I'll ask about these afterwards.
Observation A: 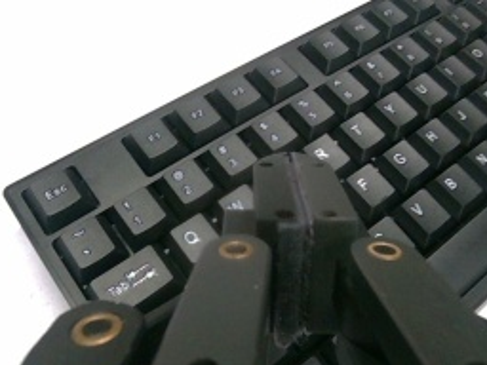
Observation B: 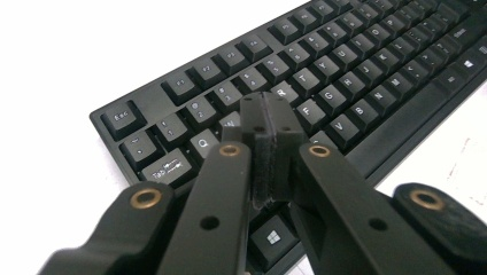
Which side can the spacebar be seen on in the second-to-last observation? Right.
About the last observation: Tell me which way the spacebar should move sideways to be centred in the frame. Left.
